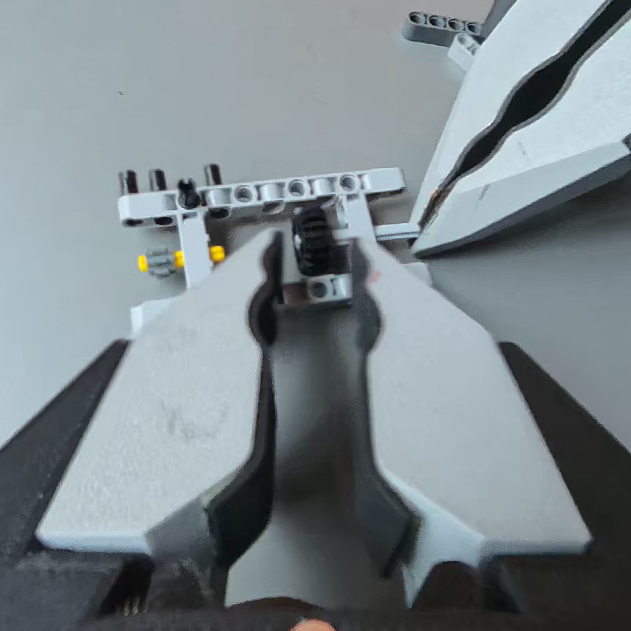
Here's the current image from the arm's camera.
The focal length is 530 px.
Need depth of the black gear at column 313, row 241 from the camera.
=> 15.1 cm.
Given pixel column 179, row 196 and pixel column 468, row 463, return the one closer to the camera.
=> Pixel column 468, row 463.
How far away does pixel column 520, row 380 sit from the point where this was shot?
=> 8.7 cm.
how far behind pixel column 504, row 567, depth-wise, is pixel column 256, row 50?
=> 12.7 cm.
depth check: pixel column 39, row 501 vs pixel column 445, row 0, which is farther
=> Pixel column 445, row 0.
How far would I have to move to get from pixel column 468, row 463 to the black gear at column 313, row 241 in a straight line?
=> 9.0 cm.
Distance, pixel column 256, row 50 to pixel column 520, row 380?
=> 16.0 cm.
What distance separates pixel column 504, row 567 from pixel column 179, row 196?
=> 12.6 cm.
